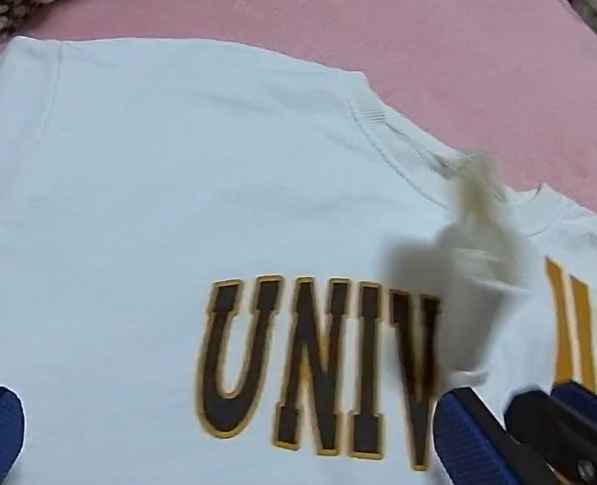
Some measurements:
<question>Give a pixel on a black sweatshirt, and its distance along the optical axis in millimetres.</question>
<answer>Black sweatshirt not found</answer>
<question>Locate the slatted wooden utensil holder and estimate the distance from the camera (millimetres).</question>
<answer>No slatted wooden utensil holder visible</answer>
